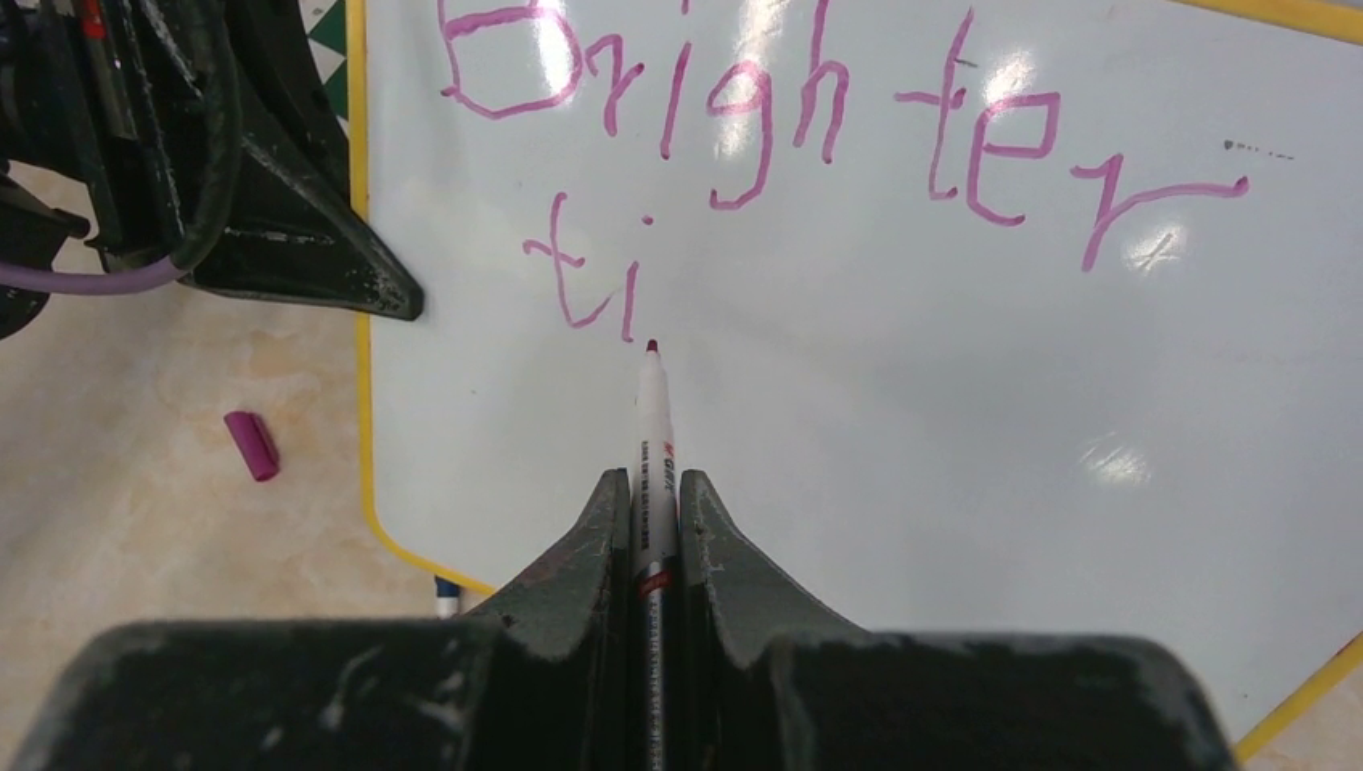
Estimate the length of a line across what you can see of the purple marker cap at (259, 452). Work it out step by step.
Real span ≈ 4.1 cm
Edges: (239, 411), (272, 478)
Apparent span = √((272 - 239)² + (478 - 411)²) = 75 px
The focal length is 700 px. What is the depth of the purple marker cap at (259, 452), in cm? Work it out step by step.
Depth = focal length × real span / apparent span = 700 × 4.1 / 75 = 38.3 cm
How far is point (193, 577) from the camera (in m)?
0.354
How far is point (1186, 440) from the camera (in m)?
0.190
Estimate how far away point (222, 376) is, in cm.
38.6
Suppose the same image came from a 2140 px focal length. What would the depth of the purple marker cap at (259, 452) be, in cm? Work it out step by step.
Depth = focal length × real span / apparent span = 2140 × 4.1 / 75 = 117.0 cm
